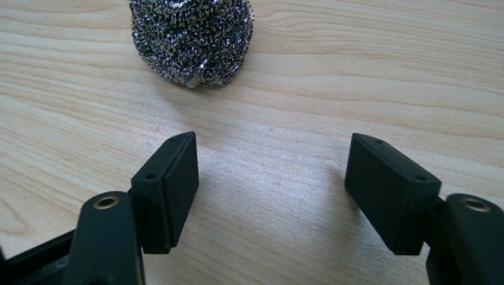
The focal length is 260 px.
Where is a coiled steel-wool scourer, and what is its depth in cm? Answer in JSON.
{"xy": [191, 32], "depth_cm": 10.0}
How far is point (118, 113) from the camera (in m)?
0.125
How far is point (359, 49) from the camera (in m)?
0.149
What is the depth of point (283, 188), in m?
0.108
